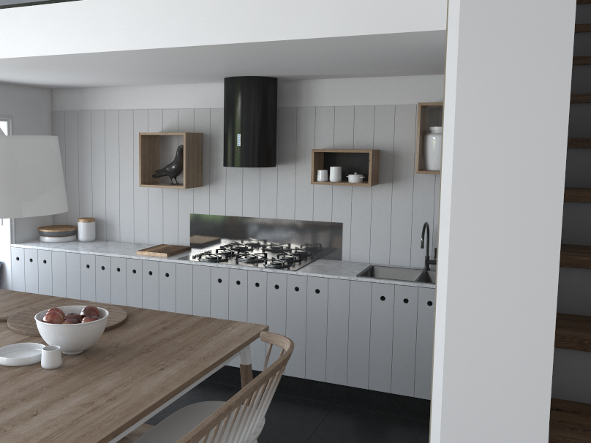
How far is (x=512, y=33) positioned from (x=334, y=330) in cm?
363

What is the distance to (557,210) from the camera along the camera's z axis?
1110mm

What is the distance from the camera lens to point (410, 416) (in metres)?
4.41

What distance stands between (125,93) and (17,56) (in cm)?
199

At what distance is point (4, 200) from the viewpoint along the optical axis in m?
2.16

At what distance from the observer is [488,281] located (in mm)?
1159

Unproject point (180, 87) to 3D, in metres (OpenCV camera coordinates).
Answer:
(-0.98, -1.14, 5.42)

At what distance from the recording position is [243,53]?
139 inches

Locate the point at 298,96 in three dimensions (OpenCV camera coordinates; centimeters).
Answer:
(1, -98, 508)

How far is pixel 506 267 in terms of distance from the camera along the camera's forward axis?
115 cm

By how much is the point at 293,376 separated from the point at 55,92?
3432 millimetres

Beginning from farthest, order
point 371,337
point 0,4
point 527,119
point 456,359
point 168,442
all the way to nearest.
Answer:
point 371,337, point 0,4, point 168,442, point 456,359, point 527,119

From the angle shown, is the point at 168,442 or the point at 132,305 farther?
the point at 132,305

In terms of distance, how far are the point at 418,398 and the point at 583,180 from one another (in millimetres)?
2254

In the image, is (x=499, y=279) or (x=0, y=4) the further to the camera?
(x=0, y=4)

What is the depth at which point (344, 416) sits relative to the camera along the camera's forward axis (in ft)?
14.3

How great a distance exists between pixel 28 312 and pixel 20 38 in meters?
1.59

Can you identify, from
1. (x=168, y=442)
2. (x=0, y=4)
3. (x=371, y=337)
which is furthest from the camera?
(x=371, y=337)

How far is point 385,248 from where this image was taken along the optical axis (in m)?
4.97

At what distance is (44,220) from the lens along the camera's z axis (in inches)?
232

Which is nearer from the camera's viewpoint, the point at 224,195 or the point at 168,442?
the point at 168,442

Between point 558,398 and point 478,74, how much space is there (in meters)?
1.21

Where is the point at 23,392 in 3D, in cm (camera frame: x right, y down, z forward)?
(-99, 63, 229)
